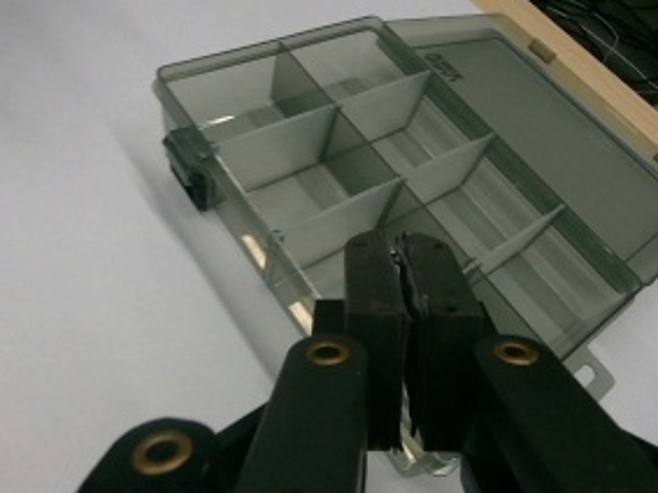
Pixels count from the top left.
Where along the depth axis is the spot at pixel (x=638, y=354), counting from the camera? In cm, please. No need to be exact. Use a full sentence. The z-distance from the camera to the spot at pixel (x=638, y=354) is 24 centimetres.
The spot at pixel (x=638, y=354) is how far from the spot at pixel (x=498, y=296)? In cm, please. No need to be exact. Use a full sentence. The distance of the spot at pixel (x=498, y=296) from the spot at pixel (x=638, y=354) is about 11 centimetres.
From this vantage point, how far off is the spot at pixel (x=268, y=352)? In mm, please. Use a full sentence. The depth of the spot at pixel (x=268, y=352) is 208 millimetres.
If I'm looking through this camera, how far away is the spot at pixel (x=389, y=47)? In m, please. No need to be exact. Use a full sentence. Seen from the camera, the spot at pixel (x=389, y=47) lies at a depth of 0.28 metres.
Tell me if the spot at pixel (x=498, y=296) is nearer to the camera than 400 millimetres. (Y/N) Y
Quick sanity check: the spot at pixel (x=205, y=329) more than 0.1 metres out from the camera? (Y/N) Y
